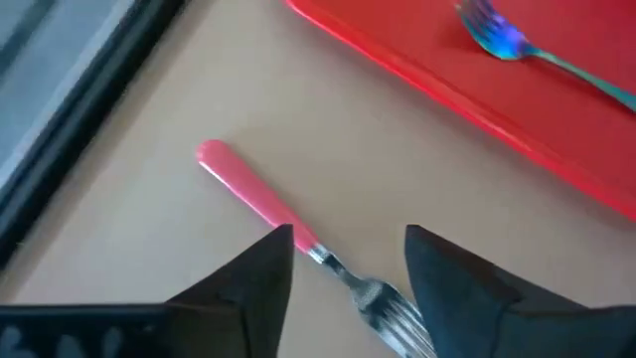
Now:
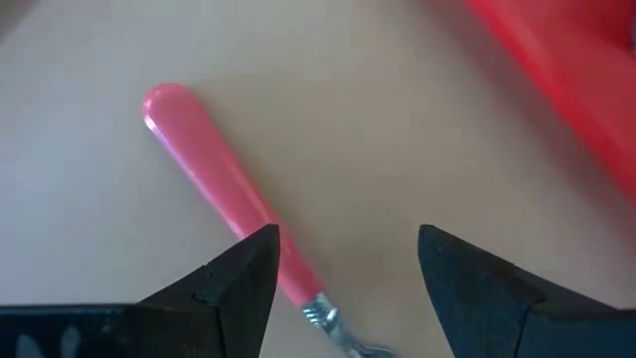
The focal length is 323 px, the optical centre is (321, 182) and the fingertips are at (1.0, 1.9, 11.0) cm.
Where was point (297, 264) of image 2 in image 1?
[306, 230]
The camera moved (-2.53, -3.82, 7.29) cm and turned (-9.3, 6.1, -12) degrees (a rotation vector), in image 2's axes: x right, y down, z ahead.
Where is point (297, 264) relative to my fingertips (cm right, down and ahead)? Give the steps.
Same point in image 1: (306, 230)
Lens distortion: small
Without the rotation = (306, 230) rotated by (9.3, -6.1, 12) degrees = (267, 170)
Parallax in y = 170 - 264 = -94 px
Pixels from centre = 170 - 182 = -12 px
Depth = (focal length * move down - pixels from centre * move ahead) / parallax = (323 * (-3.82) - (-12) * 7.29) / (-94) = (-1233.86 - (-87.48)) / (-94) = -1146.38 / (-94) = 12.2 cm
Right of the camera = (x - centre x) * depth / focal length = (297 - 321) * 12.2 / 323 = -0.9 cm
Down from the camera = (y - centre y) * depth / focal length = (264 - 182) * 12.2 / 323 = 3.1 cm
From the fingertips = (right, down, depth) - fingertips = (-0.9, 3.1, 12.2) - (1.0, 1.9, 11.0) = (-1.9, 1.2, 1.2) cm
Is that point where the fingertips would close? maybe
